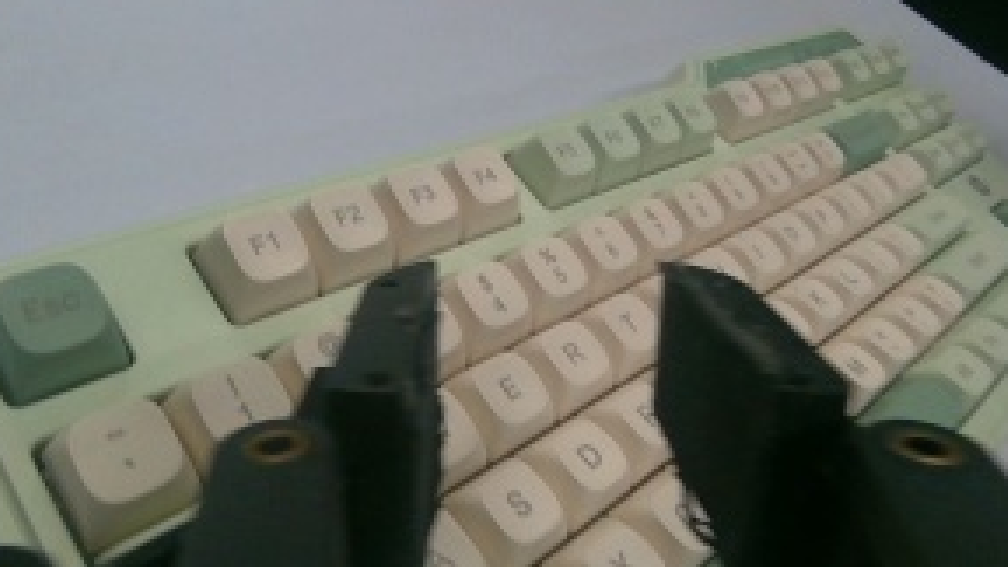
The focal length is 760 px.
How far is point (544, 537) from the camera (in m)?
0.130
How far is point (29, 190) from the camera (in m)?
0.179
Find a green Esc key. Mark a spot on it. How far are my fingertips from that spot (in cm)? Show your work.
Where the fingertips would meet: at (540, 328), depth ≈ 11.2 cm
Green Esc key: at (50, 323), depth ≈ 11.7 cm
Ahead = object depth - fingertip depth = 11.7 - 11.2 = 0.5 cm
Right of the fingertips ≈ -7.5 cm
Down from the fingertips ≈ -0.1 cm
Straight-line distance = √(ahead² + right² + down²) = √(0.5² + (-7.5)² + (-0.1)²) = 7.5 cm
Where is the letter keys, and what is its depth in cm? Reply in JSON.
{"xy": [554, 404], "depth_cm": 15.1}
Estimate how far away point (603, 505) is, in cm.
14.2
